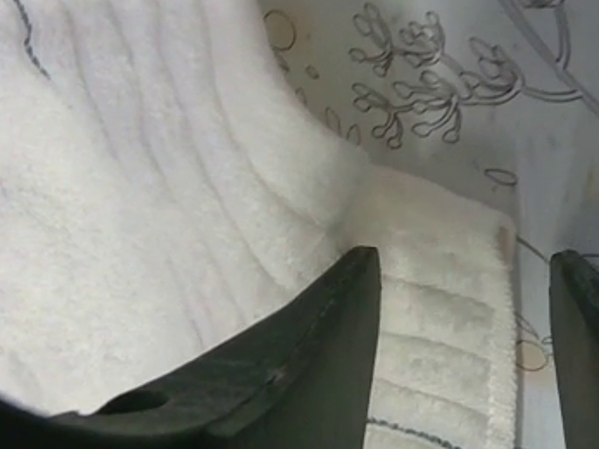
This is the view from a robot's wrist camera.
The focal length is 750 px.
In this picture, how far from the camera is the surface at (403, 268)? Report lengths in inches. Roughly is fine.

7

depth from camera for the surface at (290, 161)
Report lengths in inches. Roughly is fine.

7

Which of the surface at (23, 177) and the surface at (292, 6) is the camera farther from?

surface at (23, 177)

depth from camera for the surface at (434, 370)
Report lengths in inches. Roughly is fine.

7

